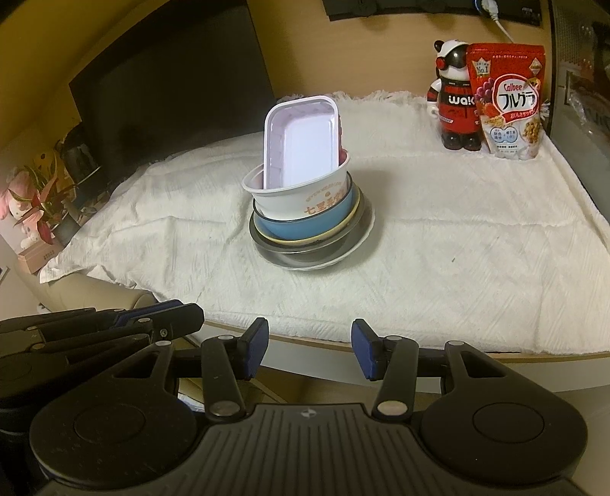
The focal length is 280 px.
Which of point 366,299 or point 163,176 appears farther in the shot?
point 163,176

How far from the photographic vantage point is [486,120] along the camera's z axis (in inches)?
17.48

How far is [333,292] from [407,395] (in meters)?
0.33

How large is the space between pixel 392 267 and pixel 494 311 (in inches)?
6.11

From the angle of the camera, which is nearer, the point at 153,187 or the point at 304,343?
the point at 304,343

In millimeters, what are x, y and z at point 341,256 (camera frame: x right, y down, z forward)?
(40, -2, 376)

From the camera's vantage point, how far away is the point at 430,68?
51.4 centimetres

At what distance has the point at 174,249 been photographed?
54.0 centimetres

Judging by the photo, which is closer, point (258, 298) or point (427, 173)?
point (258, 298)

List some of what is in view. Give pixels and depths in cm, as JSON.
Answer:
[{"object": "tray", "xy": [301, 141], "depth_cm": 40.4}]

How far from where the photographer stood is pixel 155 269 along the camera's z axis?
0.52 metres

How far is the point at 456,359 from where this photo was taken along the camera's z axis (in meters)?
0.08

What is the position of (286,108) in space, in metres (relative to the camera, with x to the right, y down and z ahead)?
(-0.035, -0.222, 0.387)

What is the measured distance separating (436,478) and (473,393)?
2.9 cm

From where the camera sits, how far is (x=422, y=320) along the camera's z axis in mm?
335

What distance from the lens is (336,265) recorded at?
0.41 meters

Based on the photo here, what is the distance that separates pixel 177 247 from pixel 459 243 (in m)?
0.52

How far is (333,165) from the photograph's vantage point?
1.201ft
